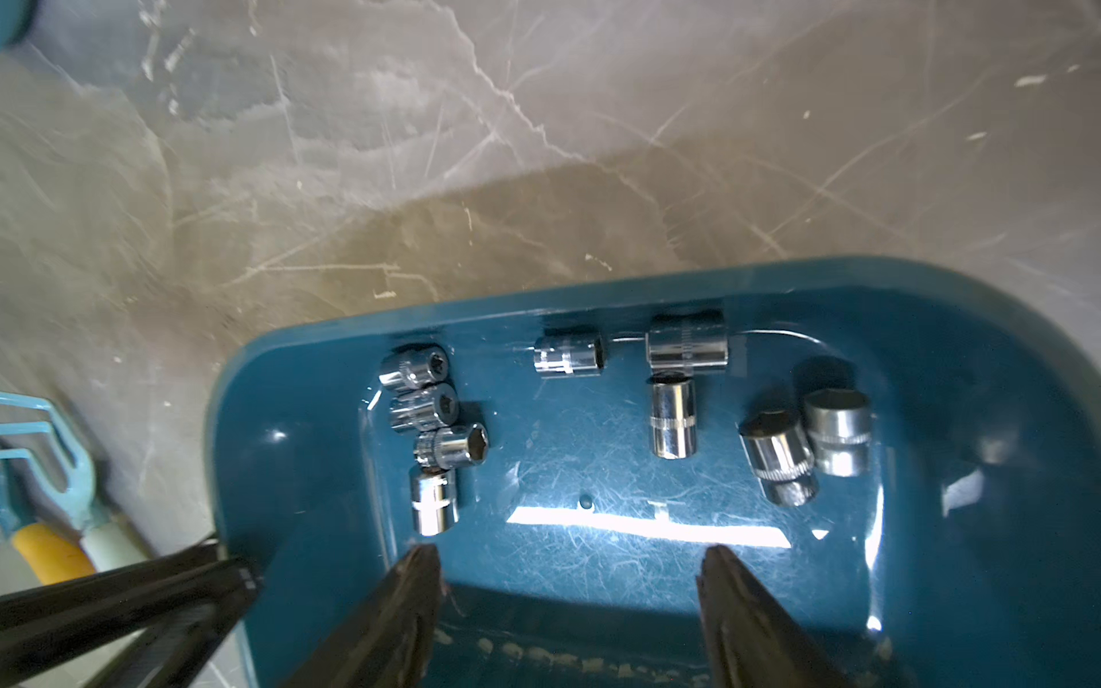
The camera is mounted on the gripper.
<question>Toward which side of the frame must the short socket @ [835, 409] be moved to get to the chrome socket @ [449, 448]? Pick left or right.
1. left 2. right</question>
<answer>1</answer>
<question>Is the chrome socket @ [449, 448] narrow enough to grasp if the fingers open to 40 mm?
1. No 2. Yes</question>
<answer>2</answer>
